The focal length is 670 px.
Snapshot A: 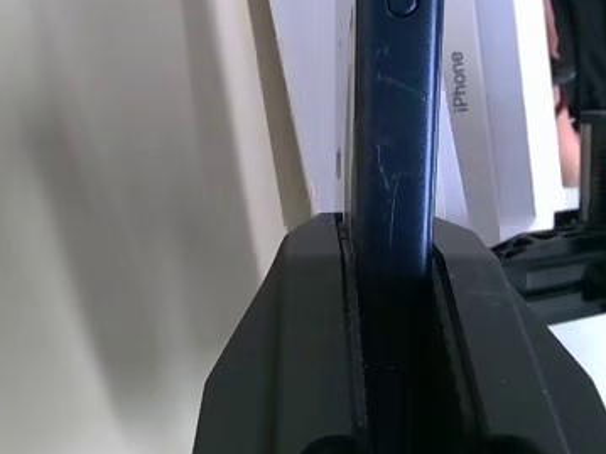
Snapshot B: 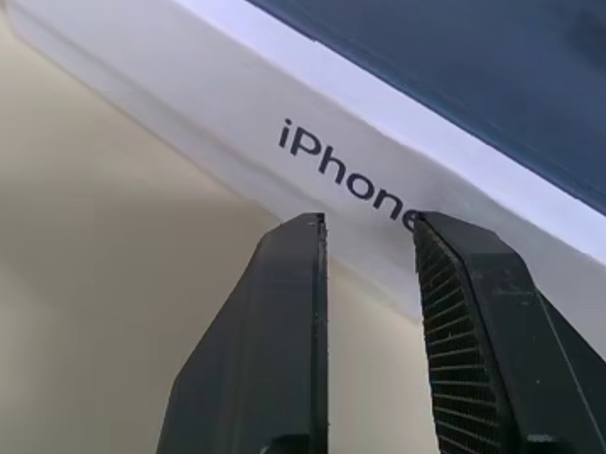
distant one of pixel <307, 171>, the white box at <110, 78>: The white box at <110, 78>.
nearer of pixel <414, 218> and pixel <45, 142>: Pixel <414, 218>.
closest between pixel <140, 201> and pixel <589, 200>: Pixel <589, 200>.
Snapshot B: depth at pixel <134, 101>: 5.4in.
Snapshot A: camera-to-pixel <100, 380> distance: 5.6in.
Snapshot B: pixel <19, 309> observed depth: 4.7in.
